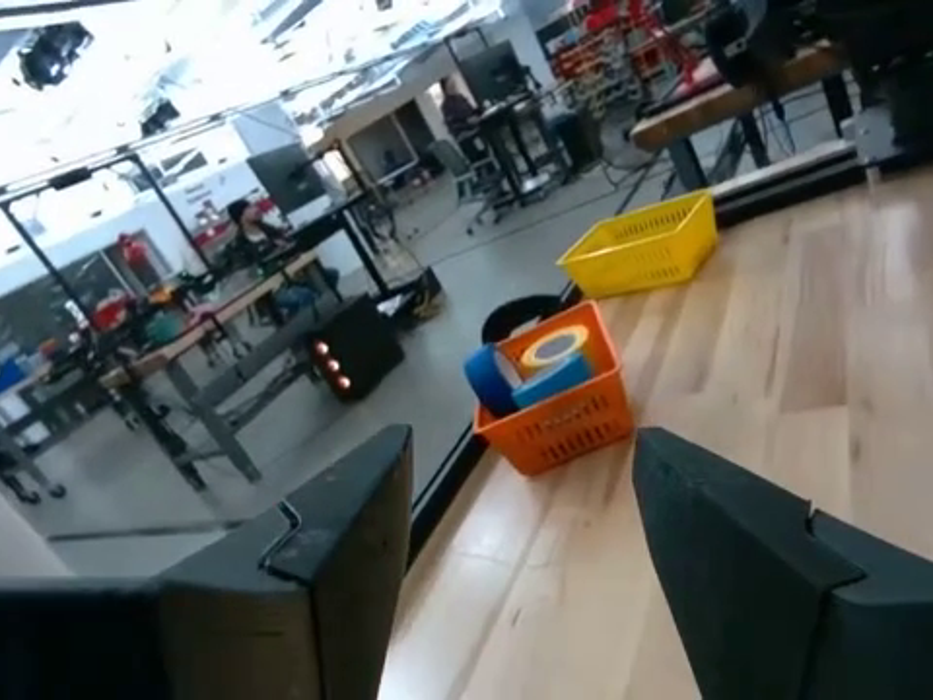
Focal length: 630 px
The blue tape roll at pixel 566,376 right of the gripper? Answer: Yes
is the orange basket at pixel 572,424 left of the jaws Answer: No
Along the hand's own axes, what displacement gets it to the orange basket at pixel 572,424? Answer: Right by 0.051 m, then down by 0.130 m, then forward by 0.280 m
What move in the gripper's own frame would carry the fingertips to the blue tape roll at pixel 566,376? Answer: Right by 0.050 m, then down by 0.108 m, then forward by 0.310 m
